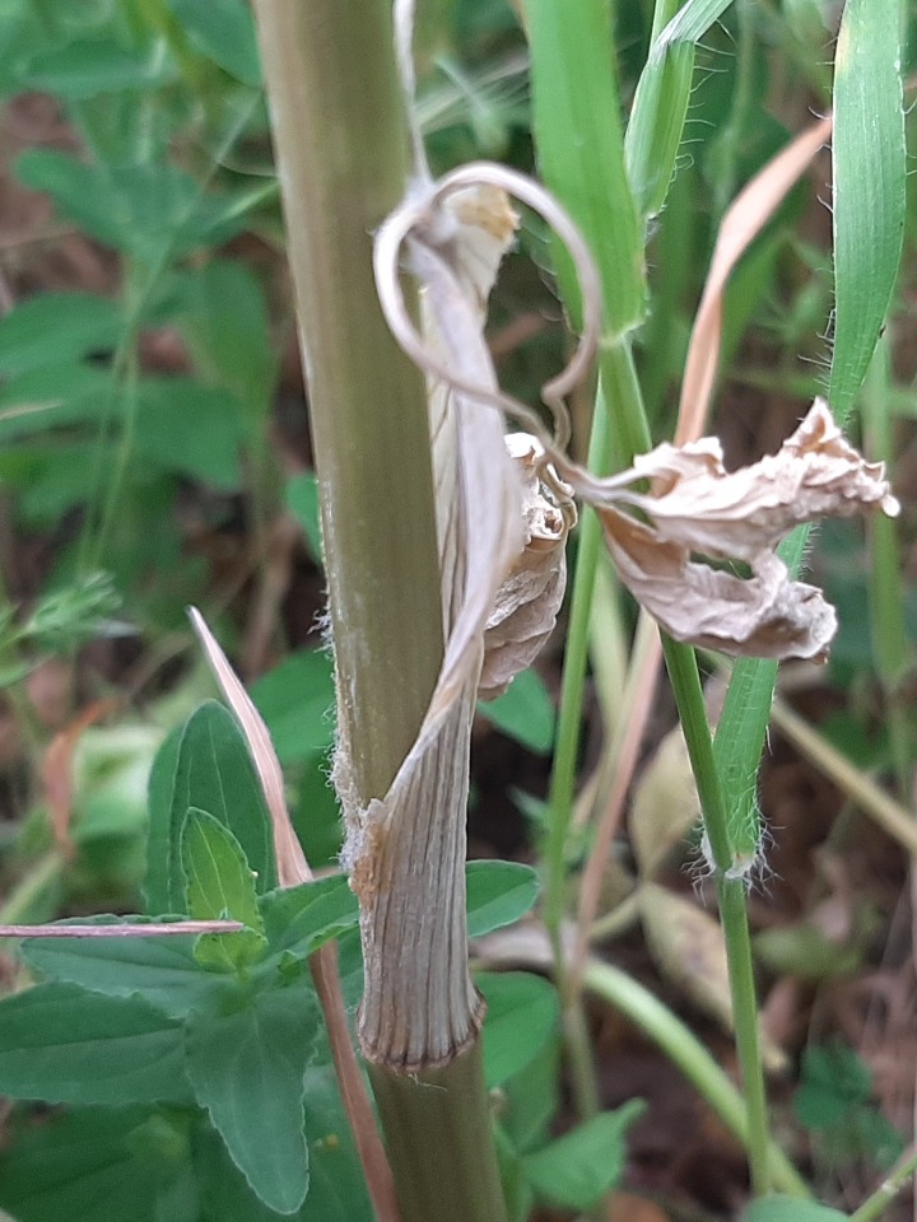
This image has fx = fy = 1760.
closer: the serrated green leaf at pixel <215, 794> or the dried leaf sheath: the dried leaf sheath
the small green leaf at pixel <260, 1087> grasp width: 0.01m
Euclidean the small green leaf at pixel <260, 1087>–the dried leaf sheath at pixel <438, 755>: 0.05m
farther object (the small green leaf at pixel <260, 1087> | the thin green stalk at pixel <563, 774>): the thin green stalk
